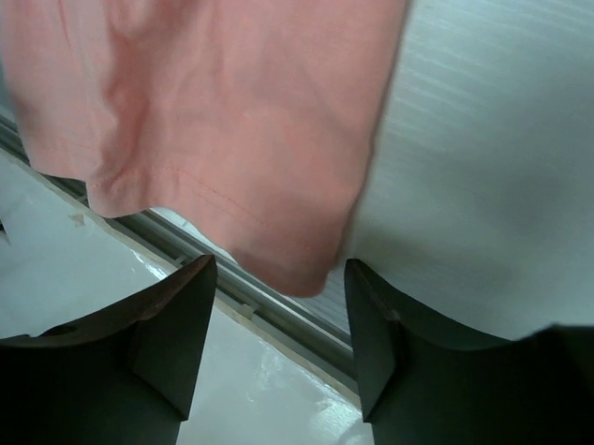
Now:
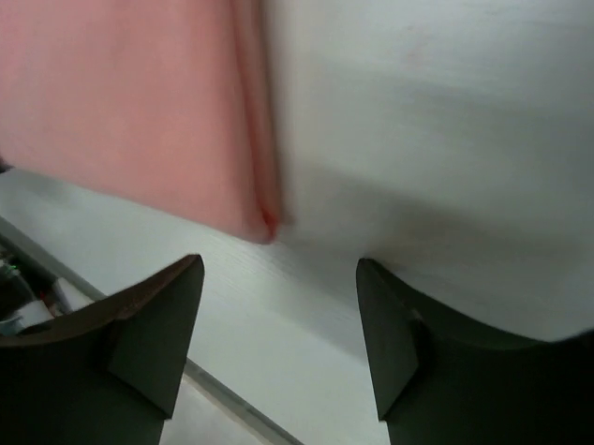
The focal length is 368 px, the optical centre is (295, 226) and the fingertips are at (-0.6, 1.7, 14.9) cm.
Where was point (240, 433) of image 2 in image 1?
[244, 341]
